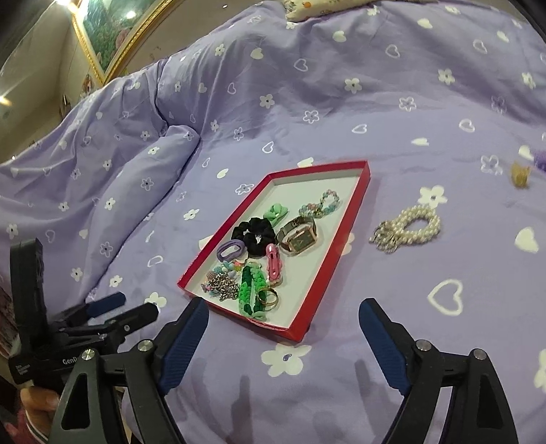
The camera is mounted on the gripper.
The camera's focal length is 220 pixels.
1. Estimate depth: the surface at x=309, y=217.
31.1 cm
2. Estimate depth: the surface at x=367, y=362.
13.2 cm
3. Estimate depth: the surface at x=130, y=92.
72.0 cm
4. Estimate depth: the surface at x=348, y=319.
17.8 cm
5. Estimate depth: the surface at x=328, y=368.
13.9 cm
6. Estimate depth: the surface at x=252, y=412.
12.5 cm
